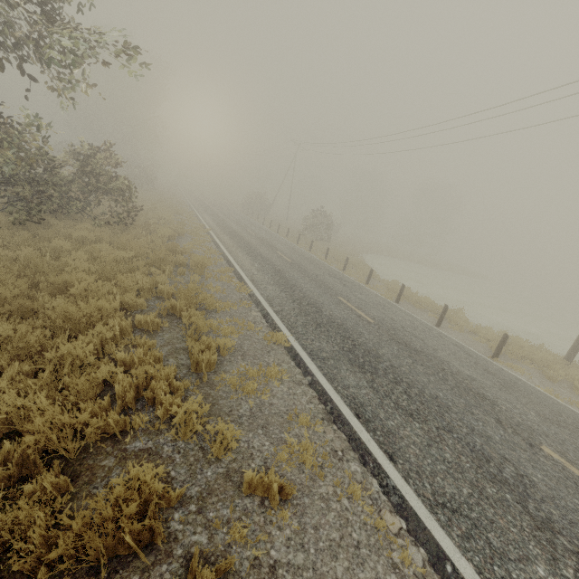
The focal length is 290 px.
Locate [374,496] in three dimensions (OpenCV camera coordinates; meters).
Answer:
(1.14, 2.75, 3.85)

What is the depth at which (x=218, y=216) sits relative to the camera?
91.9 ft

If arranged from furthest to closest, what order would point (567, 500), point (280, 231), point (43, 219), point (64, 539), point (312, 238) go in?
point (280, 231) > point (312, 238) > point (43, 219) > point (567, 500) > point (64, 539)

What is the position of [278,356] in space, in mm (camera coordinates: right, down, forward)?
(-258, 1540, 6613)

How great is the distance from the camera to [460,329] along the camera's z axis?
43.2 feet

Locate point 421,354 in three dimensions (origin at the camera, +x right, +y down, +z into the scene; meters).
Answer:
(3.78, 1.86, 8.31)

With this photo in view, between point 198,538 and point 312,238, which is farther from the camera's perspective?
point 312,238

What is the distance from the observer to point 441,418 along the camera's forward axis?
18.3 ft

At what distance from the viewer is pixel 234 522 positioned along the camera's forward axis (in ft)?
10.2

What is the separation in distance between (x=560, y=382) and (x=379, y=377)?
27.5 feet

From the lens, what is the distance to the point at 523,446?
5363 millimetres

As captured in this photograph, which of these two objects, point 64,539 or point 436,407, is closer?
point 64,539

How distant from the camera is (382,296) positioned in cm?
1468

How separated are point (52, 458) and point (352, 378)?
16.4 feet

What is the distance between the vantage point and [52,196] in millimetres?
10477

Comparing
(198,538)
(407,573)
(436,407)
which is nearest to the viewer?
(198,538)

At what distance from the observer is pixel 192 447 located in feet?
12.6

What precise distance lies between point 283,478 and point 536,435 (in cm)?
546

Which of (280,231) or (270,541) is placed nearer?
(270,541)
